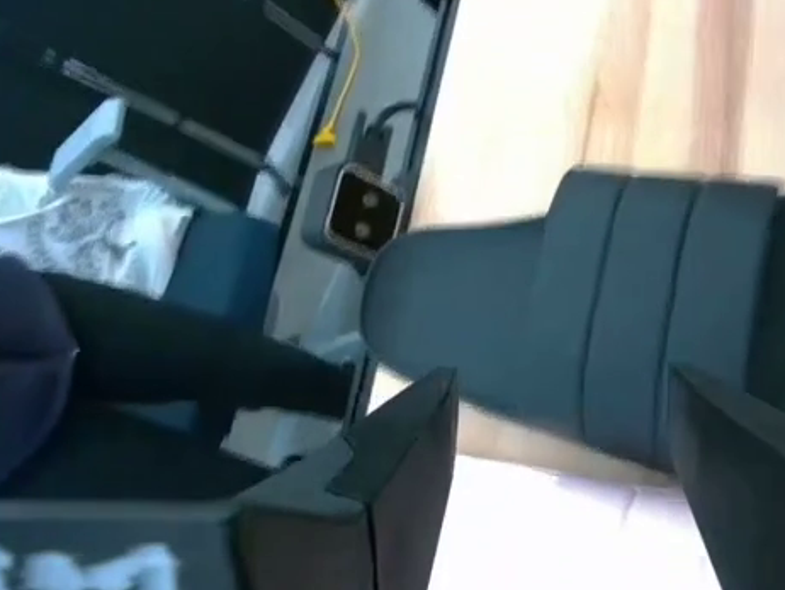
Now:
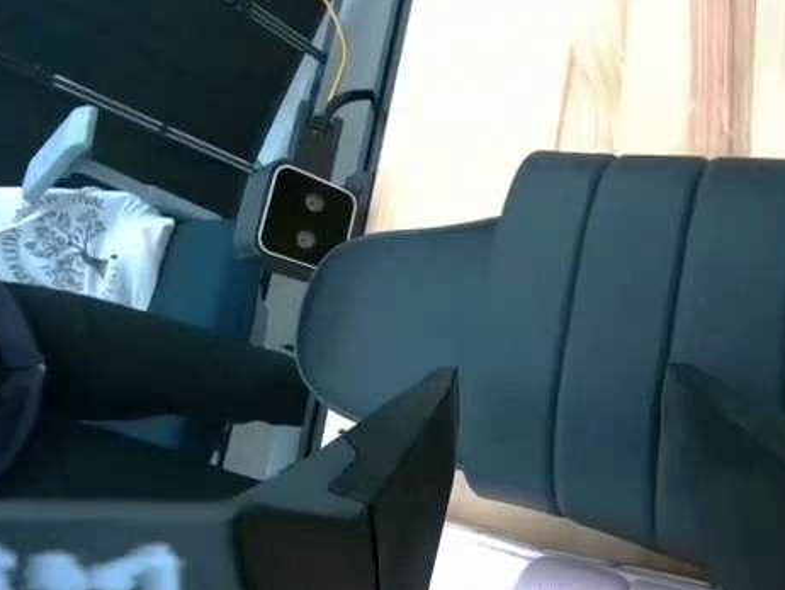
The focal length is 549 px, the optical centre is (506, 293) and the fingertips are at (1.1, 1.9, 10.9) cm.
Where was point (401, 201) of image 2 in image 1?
[443, 199]
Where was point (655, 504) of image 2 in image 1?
[656, 441]
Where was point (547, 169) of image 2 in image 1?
[582, 184]
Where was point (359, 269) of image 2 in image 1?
[418, 257]
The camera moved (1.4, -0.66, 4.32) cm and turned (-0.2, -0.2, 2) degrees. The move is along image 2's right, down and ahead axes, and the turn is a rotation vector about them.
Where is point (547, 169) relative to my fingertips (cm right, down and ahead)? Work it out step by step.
Match in image 1: (582, 184)
Lens distortion: small
Without the rotation = (582, 184) rotated by (0.2, 0.2, -2) degrees = (580, 179)
Parallax in x = 580 - 547 = 33 px
Pixels from centre = 580 - 506 = 74 px
Depth = (focal length * move right - pixels from centre * move ahead) / parallax = (549 * 1.4 - 74 * 4.32) / 33 = (768.6 - 319.68) / 33 = 448.92 / 33 = 13.6 cm
Right of the camera = (x - centre x) * depth / focal length = (547 - 506) * 13.6 / 549 = 1.0 cm
Down from the camera = (y - centre y) * depth / focal length = (169 - 293) * 13.6 / 549 = -3.1 cm
From the fingertips = (right, down, depth) - fingertips = (1.0, -3.1, 13.6) - (1.1, 1.9, 10.9) = (-0.1, -5.0, 2.7) cm
Would closing now pinch that exact spot? no
